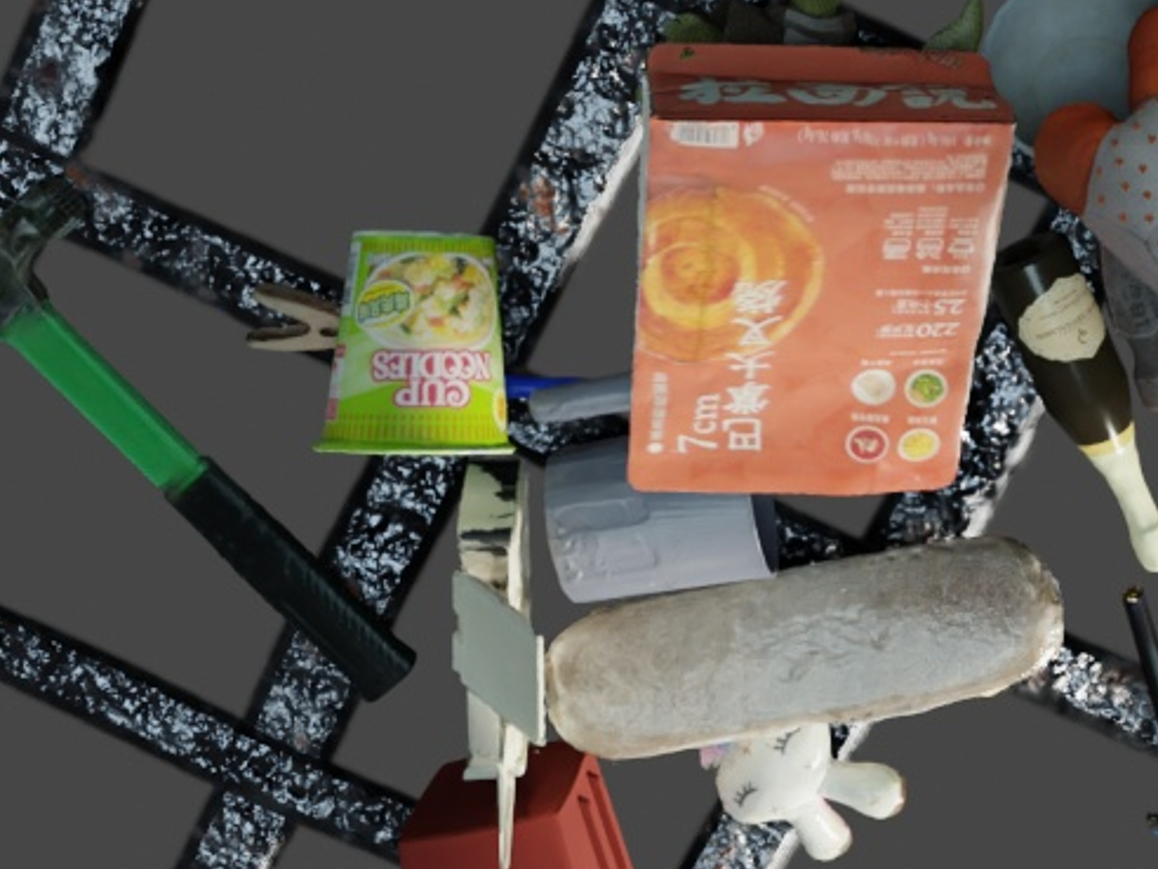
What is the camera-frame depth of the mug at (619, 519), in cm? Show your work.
Edges: (542, 501), (773, 501)
Physical size parallel to the image plane ≈ 11.6 cm
Size in the image = 773 - 542 = 231 px
Focal length ≈ 2160 px
Distance from the camera = focal length × physical size / size in the image = 2160 × 11.6 / 231 = 108.5 cm
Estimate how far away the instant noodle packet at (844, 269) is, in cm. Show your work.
Edges: (821, 44), (821, 496)
Physical size parallel to the image plane ≈ 20.9 cm
Size in the image = 496 - 44 = 452 px
Distance from the camera = focal length × physical size / size in the image = 2160 × 20.9 / 452 = 99.9 cm
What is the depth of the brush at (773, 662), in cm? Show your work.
Edges: (547, 691), (1064, 606)
Physical size parallel to the image plane ≈ 27.0 cm
Size in the image = √((1064 - 547)² + (691 - 606)²) = 524 px
Distance from the camera = focal length × physical size / size in the image = 2160 × 27.0 / 524 = 111.3 cm
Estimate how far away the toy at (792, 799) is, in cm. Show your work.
Edges: (703, 751), (850, 846)
Physical size parallel to the image plane ≈ 9.4 cm
Size in the image = √((850 - 703)² + (846 - 751)²) = 175 px
Distance from the camera = focal length × physical size / size in the image = 2160 × 9.4 / 175 = 116.0 cm
